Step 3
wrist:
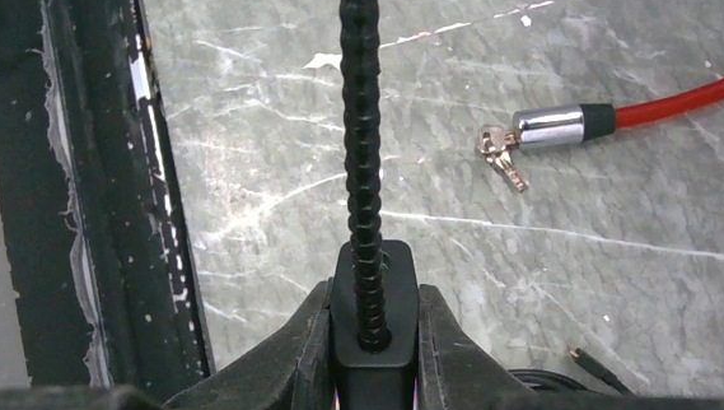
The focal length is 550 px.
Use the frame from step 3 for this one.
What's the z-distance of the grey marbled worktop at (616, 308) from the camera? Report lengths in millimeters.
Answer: Roughly 334 millimeters.
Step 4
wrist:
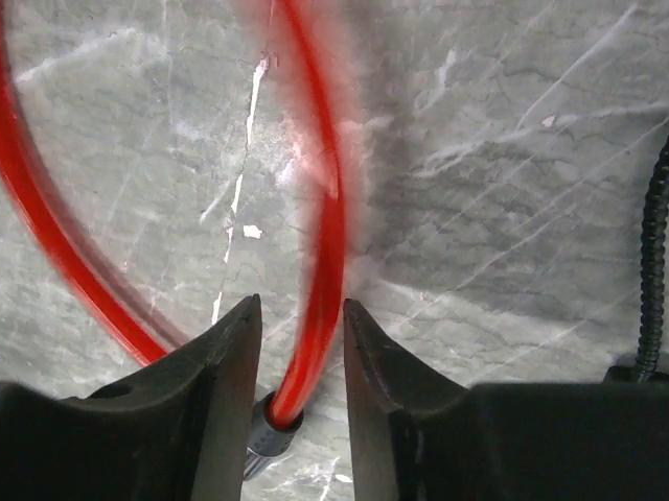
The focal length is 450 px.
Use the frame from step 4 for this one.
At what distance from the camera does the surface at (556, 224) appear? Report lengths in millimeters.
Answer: Roughly 135 millimeters.
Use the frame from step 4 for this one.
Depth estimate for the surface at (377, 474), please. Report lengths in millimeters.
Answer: Approximately 68 millimeters.
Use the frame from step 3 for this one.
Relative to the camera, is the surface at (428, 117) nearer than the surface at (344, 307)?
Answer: nope
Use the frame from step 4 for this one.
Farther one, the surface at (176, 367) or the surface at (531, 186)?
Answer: The surface at (531, 186), it's more distant.
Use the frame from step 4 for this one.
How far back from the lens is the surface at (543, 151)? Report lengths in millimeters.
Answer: That's 127 millimeters.
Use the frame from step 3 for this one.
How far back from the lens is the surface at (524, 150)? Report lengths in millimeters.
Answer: Roughly 356 millimeters.
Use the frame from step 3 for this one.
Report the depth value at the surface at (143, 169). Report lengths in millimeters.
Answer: That's 389 millimeters.
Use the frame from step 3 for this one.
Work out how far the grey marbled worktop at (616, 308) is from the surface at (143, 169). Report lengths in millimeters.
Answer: Looks like 326 millimeters.
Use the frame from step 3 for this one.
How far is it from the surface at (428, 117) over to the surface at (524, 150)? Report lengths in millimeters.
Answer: About 67 millimeters.
